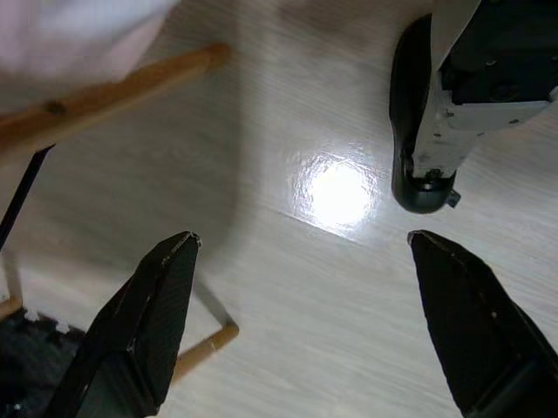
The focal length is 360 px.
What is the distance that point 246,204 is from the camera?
514mm

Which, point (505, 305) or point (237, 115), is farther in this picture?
point (237, 115)

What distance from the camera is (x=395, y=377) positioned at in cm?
55.6

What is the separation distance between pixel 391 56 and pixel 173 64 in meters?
0.250

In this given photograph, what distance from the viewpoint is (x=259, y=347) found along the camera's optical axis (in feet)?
1.934

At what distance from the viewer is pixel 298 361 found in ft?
1.917

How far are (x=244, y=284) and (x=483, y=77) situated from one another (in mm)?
441

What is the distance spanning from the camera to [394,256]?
493 mm

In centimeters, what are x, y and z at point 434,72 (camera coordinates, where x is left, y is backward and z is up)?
(-9.9, -22.7, 8.8)

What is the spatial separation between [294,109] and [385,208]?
0.587ft

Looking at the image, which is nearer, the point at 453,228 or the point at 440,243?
the point at 440,243

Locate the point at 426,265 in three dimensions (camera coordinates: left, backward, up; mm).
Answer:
(-42, -102, -16)

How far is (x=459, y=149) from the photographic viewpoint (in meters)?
0.301

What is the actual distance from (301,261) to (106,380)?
47.0cm

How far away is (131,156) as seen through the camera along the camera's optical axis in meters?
0.518

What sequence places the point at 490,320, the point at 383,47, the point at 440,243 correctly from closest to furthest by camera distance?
1. the point at 490,320
2. the point at 440,243
3. the point at 383,47

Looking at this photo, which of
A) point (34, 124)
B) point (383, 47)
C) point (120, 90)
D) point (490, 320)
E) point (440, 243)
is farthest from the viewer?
point (383, 47)

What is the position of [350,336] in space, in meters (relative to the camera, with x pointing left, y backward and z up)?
(-0.106, -0.548, -0.198)

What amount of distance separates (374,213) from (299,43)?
23.8 cm

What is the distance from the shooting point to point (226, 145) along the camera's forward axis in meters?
0.490

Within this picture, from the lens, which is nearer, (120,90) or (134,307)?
(134,307)

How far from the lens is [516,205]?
0.433 meters

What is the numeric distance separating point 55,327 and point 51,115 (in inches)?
22.80
